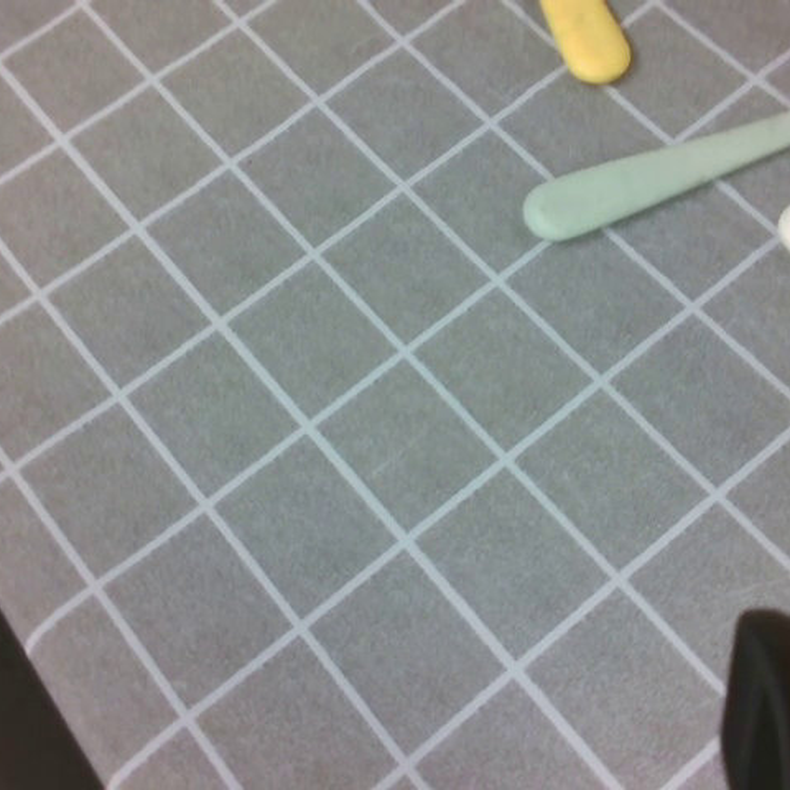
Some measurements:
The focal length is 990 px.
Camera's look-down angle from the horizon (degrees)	66 deg
